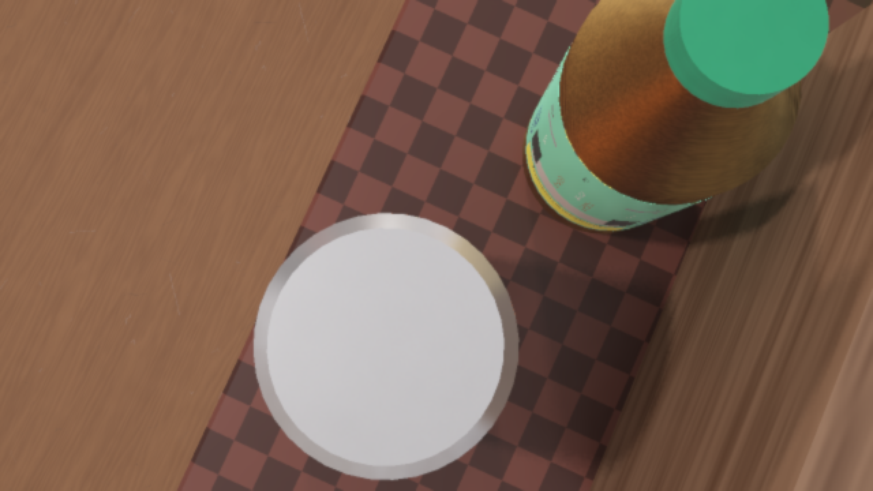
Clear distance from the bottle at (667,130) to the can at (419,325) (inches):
1.5
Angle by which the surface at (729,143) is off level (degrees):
63
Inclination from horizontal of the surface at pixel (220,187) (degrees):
0
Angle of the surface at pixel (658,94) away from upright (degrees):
27
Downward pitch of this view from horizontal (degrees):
86
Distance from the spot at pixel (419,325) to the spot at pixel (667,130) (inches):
3.0
